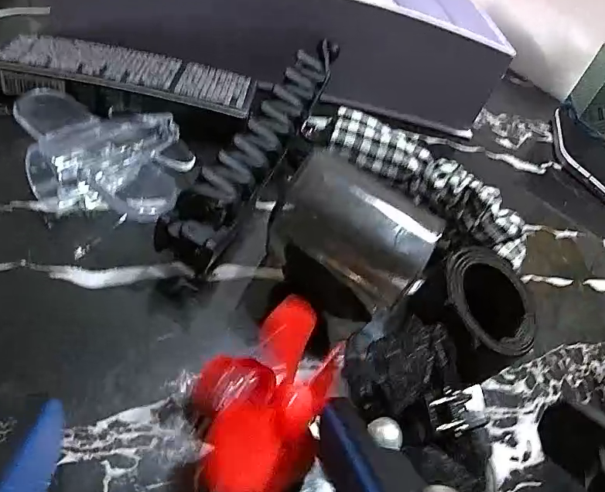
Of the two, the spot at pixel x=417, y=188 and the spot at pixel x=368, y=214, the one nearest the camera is the spot at pixel x=368, y=214.
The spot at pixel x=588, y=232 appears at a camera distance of 25 cm.
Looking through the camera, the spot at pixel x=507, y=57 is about 21 cm away.
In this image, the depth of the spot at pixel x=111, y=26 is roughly 18 cm.
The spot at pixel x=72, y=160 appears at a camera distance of 13 cm.
